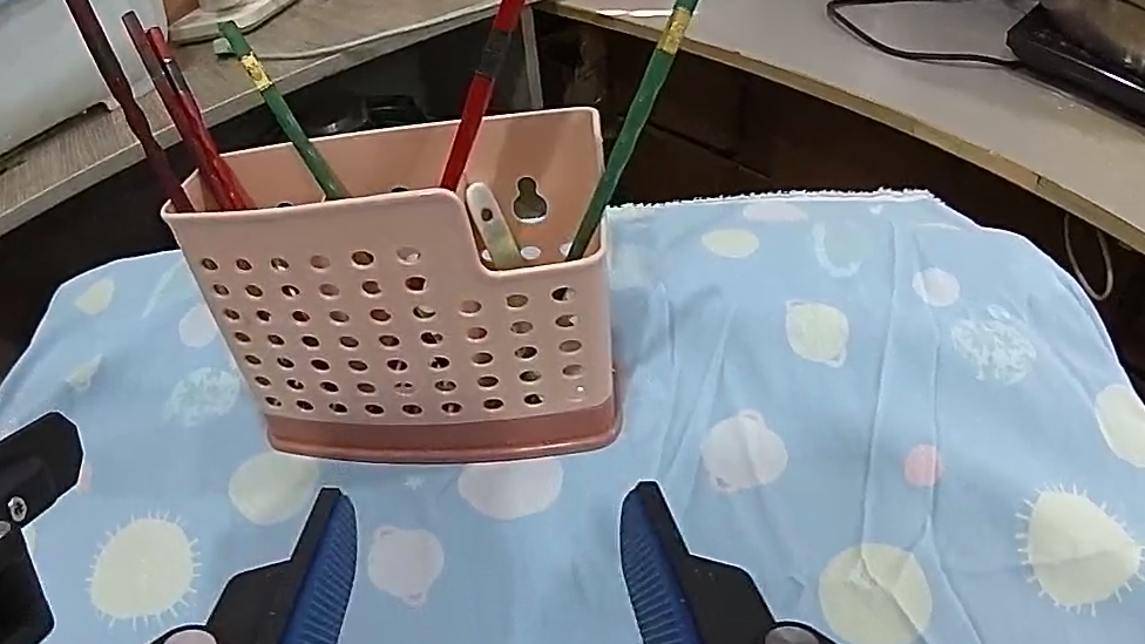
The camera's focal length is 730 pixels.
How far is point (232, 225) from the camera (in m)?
0.28
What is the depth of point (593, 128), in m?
0.29
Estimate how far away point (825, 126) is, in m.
0.67
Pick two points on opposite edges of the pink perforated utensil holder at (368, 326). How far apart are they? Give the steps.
Real size: about 15.9 cm
Edge pixels: (376, 130), (412, 461)
Size in the image = sqrt((412 - 376)^2 + (461 - 130)^2) = 333 px
